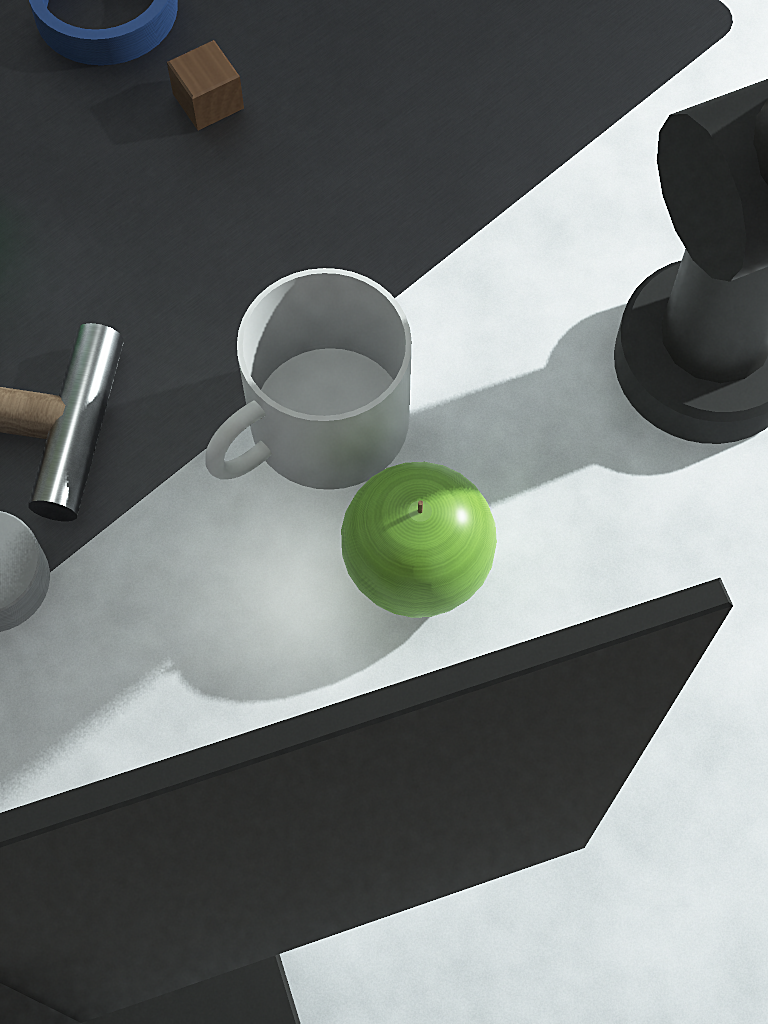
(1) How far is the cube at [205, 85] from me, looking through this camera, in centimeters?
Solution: I'd estimate 91.5 centimetres.
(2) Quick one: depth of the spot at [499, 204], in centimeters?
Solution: It's roughly 92.0 centimetres from the lens.
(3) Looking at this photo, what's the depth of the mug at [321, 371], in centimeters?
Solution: Roughly 87.0 centimetres.
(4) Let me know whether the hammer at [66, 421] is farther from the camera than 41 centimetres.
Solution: yes
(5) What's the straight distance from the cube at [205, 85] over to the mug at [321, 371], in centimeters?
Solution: They're about 19.4 centimetres apart.
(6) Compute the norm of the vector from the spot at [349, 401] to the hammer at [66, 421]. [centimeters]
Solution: It's about 15.7 centimetres.
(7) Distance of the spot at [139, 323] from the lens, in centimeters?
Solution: Depth: 88.7 centimetres.
